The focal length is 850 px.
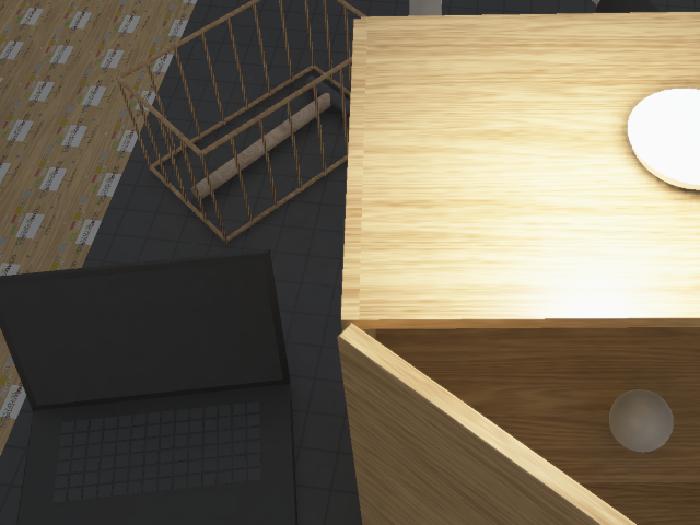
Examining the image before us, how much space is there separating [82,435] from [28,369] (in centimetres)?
11.2

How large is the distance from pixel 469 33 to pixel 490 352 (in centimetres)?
32.2

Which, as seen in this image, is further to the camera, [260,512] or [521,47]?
[260,512]

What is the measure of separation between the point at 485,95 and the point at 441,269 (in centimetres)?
17.6

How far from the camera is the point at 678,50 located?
704 mm

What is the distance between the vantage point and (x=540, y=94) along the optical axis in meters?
0.682

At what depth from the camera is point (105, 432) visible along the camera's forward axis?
3.765 feet

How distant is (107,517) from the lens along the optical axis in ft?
3.544

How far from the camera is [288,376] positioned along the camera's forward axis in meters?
1.167

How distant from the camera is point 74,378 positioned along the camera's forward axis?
1147 mm

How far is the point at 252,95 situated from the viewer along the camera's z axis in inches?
60.12

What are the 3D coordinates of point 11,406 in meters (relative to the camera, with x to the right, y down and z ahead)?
(-0.847, 0.360, 2.175)

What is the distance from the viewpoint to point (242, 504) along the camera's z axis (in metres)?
1.079

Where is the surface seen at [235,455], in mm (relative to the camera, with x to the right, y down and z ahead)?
(-148, 251, 1118)

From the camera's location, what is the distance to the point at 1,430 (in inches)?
84.16

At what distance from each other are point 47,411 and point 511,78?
31.59 inches

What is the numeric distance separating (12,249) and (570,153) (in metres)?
2.142

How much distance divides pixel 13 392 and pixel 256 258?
4.569 feet

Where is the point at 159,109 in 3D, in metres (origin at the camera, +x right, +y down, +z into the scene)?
(-0.335, -0.269, 1.518)

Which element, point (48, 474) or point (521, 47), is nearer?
point (521, 47)
